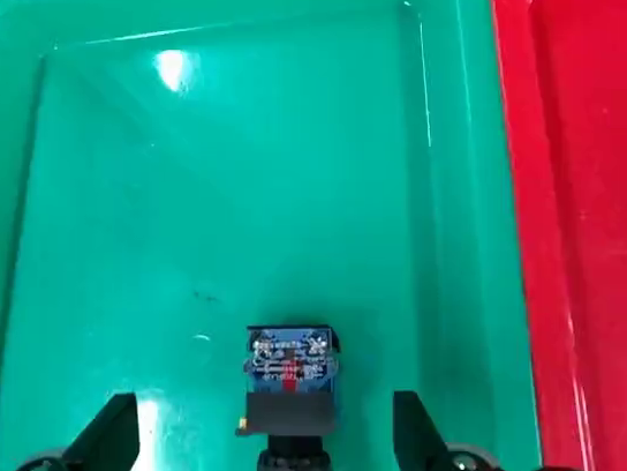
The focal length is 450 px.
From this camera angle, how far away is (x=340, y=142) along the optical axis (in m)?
0.215

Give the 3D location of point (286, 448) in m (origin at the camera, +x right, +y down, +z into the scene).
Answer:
(-0.010, 0.080, 0.165)

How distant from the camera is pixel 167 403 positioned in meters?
0.197

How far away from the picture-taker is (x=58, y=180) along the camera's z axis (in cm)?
23.3

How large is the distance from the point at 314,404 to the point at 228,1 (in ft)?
0.645

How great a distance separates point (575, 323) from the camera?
18.3 cm

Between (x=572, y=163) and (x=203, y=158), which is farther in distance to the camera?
(x=203, y=158)

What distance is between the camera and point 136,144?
231 millimetres

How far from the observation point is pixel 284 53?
231 millimetres

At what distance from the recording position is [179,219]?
0.714ft

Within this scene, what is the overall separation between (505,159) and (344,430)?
126 mm

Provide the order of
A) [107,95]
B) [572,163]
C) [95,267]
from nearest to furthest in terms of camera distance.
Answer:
1. [572,163]
2. [95,267]
3. [107,95]

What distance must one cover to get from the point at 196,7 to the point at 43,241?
14.5 cm

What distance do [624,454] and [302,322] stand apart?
131 mm

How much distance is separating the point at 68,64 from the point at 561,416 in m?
0.291

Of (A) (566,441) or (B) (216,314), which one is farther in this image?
(B) (216,314)

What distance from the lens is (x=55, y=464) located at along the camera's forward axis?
0.097 metres

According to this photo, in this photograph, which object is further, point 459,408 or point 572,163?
point 572,163

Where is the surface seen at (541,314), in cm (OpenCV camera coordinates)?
(8.2, 2.9, 16.4)

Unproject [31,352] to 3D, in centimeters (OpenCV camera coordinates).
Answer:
(-13.9, 5.8, 21.2)

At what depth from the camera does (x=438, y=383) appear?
0.594ft

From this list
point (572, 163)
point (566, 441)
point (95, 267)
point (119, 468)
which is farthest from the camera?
point (95, 267)
